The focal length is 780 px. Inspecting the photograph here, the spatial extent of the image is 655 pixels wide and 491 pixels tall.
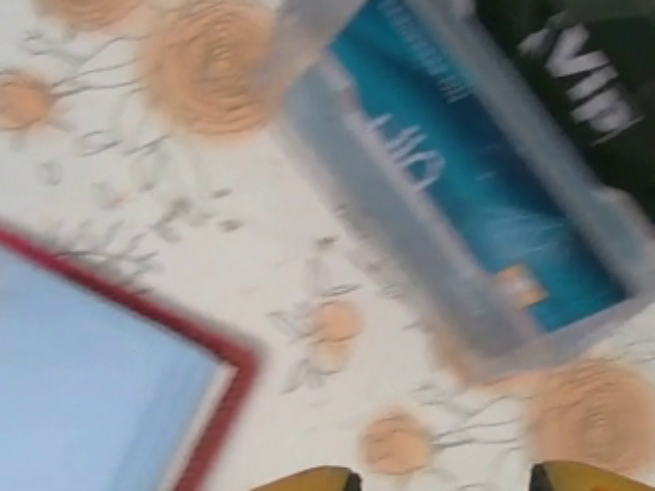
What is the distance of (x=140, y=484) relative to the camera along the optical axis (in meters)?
0.219

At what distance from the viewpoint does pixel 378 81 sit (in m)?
0.183

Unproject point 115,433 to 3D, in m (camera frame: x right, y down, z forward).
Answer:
(-0.056, 0.050, 0.218)

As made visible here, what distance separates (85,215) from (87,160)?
0.015 metres

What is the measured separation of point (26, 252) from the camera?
0.222 m

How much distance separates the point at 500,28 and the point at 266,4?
3.04 inches

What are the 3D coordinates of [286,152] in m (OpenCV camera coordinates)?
(-0.011, -0.026, 0.218)

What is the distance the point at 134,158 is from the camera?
0.724 ft

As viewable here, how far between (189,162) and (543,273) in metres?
0.102

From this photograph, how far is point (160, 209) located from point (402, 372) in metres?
0.080

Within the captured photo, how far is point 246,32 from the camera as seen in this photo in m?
0.218

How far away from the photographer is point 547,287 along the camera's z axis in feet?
0.587

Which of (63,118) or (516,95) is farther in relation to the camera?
(63,118)

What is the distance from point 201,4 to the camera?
8.61 inches

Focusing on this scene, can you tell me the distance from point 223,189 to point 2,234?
60mm

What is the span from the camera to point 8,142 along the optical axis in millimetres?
222

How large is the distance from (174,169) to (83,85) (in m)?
0.033

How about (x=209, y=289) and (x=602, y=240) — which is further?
(x=209, y=289)

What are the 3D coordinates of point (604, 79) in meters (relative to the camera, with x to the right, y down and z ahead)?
(0.061, -0.037, 0.164)

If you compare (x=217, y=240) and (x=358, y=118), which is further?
(x=217, y=240)

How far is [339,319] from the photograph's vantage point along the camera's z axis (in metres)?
0.218
